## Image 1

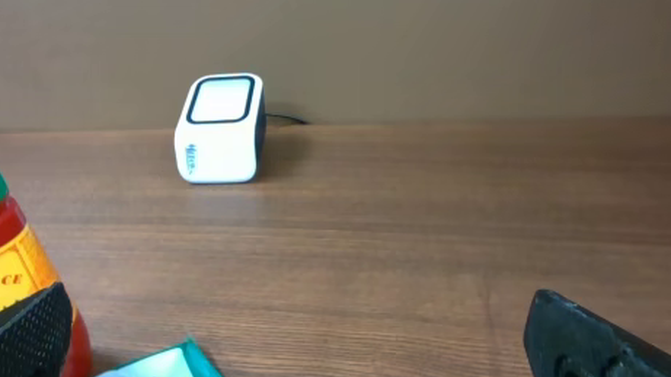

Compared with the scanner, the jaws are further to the right in the image.
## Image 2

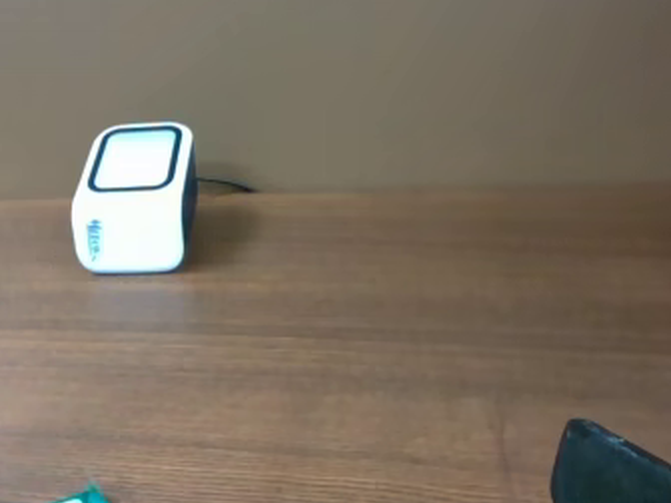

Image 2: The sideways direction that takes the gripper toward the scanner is left.
